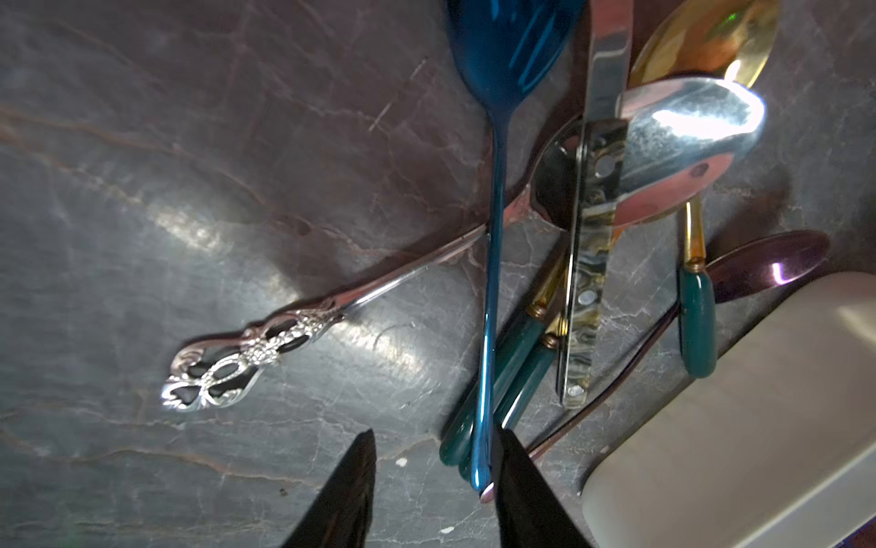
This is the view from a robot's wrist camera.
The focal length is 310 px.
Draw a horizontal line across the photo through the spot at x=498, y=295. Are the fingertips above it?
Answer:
Nope
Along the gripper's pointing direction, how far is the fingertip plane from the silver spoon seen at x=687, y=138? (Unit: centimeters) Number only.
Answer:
3.9
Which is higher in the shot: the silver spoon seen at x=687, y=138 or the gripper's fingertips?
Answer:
The silver spoon seen at x=687, y=138
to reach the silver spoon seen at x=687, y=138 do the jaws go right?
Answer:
Yep
